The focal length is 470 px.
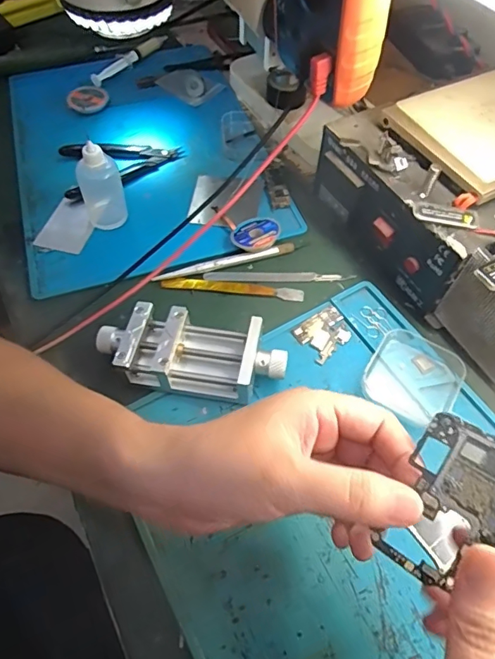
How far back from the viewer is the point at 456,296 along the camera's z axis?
34.7cm

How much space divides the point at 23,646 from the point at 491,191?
55.9 centimetres

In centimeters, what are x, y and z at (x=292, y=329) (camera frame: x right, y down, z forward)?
(3.7, -0.1, 38.2)

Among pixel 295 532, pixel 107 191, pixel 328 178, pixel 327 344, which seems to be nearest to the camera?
pixel 295 532

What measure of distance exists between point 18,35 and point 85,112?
206 millimetres

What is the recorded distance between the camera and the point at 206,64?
0.584 metres

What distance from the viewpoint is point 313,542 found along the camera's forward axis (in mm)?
300

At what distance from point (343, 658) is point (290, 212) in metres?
0.350

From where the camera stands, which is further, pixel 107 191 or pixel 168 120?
pixel 168 120

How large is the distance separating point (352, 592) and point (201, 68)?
23.08 inches

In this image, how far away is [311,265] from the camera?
1.369ft

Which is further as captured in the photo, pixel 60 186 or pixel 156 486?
pixel 60 186

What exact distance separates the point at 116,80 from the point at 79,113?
0.262ft

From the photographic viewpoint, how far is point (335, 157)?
388 mm

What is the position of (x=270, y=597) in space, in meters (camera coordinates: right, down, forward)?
(0.014, 0.157, 0.285)

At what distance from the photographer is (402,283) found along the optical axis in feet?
1.275

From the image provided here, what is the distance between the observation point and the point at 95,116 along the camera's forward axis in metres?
0.521

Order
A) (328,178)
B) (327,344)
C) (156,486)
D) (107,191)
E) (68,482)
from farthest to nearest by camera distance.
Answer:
1. (107,191)
2. (328,178)
3. (327,344)
4. (68,482)
5. (156,486)

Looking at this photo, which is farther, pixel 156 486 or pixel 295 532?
pixel 295 532

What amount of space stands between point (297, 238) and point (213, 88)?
248mm

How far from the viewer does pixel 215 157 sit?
49.0 centimetres

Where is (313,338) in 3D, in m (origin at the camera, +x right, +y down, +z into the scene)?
(0.053, 0.006, 0.375)

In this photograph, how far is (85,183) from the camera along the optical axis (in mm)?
438
